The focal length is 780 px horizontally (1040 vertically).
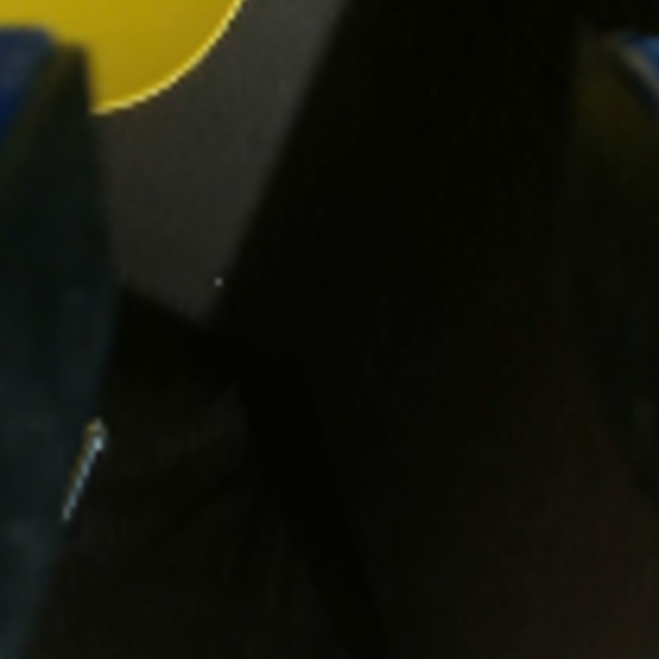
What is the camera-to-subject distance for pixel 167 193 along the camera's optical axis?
543mm

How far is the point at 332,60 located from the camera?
54.0 cm

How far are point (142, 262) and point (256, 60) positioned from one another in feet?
0.441

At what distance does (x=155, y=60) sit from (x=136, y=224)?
0.094 m

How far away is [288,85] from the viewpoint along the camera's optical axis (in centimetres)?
53.8

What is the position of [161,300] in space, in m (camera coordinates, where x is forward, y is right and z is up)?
(0.572, -0.123, 0.016)

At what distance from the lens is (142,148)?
52.4 centimetres

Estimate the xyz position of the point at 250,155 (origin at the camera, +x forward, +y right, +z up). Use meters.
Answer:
(0.548, -0.056, 0.092)

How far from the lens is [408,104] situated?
536mm

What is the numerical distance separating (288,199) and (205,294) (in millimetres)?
81

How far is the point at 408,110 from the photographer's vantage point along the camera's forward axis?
1.755 ft

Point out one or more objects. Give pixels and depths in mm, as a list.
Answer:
- yellow bowl (104, 3): 478 mm

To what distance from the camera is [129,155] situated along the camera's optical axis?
0.521 meters

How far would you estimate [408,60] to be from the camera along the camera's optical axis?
553 millimetres

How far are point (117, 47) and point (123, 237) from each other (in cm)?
10.4
